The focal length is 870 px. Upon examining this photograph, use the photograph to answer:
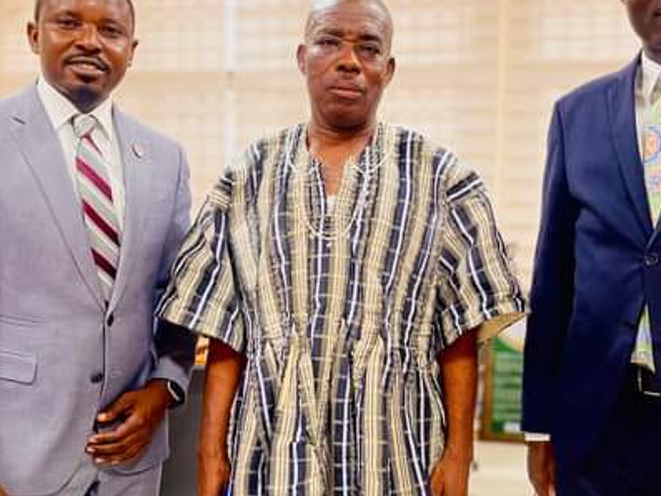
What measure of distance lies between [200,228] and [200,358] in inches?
64.0

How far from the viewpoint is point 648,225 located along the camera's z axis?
48.7 inches

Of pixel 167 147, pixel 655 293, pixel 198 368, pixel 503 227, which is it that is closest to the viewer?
pixel 655 293

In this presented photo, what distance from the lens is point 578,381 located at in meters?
1.29

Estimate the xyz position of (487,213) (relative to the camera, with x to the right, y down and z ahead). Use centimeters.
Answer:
(26, -6, 141)

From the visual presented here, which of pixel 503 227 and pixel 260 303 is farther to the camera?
pixel 503 227

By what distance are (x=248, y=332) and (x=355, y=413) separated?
220 mm

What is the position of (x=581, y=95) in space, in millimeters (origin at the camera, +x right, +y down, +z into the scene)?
(408, -247, 1396)

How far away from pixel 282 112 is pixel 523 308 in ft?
12.4

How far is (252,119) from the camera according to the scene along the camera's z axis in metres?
5.02

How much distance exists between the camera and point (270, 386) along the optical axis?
4.35ft

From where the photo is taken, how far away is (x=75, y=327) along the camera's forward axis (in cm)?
139

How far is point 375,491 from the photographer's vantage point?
128 cm

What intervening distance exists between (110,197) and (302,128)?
1.11ft

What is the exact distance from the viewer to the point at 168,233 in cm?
154

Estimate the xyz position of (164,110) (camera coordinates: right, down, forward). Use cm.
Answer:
(-97, -80, 518)

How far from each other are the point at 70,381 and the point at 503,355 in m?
3.56

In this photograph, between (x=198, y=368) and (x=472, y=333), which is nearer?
(x=472, y=333)

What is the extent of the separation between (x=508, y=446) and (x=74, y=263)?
3.56 meters

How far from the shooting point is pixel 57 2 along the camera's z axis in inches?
57.5

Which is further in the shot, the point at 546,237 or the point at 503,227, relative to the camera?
the point at 503,227

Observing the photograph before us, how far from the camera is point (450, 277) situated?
138cm

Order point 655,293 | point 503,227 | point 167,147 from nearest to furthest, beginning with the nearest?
point 655,293 → point 167,147 → point 503,227
